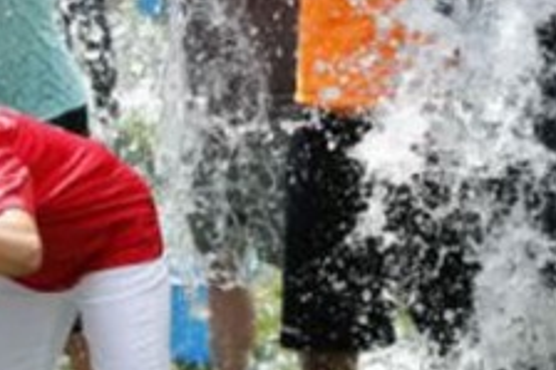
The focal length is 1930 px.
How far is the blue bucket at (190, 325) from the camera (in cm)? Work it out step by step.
Edge pixels: (188, 287), (191, 368)
Actual size ≈ 23.5 cm
Size in pixels = sqrt((191 - 188)^2 + (368 - 287)^2) = 81 px
Depth = focal length * actual size / size in pixels = 1930 * 23.5 / 81 = 559.9 cm
